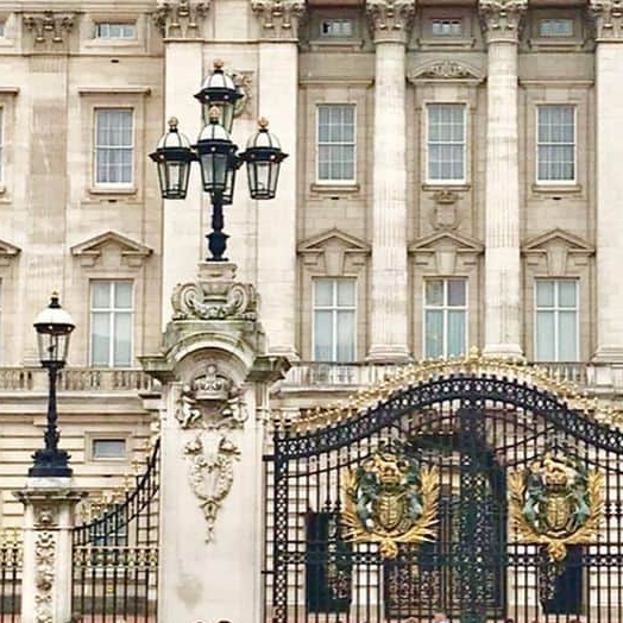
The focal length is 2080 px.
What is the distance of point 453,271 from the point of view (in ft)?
171

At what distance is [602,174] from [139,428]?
522 inches

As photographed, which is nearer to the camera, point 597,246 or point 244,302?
point 244,302

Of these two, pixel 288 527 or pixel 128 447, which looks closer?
pixel 288 527

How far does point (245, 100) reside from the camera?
2013 inches

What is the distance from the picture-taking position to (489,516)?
27.7 m

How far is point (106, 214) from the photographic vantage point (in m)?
54.2

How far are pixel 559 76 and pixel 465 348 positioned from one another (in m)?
7.32

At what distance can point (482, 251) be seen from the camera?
171ft

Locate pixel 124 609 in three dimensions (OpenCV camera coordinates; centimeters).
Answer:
(-239, 381, 2699)

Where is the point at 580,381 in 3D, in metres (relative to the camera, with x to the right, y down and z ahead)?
(6.51, 1.69, 50.13)

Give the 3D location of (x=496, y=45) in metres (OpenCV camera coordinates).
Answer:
(4.63, -6.66, 51.81)

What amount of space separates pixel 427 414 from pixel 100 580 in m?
7.05

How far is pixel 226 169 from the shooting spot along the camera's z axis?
90.8 ft

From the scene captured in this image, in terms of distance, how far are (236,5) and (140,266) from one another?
23.7 feet

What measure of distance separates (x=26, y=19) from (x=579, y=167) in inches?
588

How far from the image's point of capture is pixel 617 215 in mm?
51148

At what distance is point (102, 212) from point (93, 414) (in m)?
5.28

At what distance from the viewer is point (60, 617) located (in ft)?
89.5

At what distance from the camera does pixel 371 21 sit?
171 feet

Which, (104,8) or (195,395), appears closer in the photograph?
(195,395)
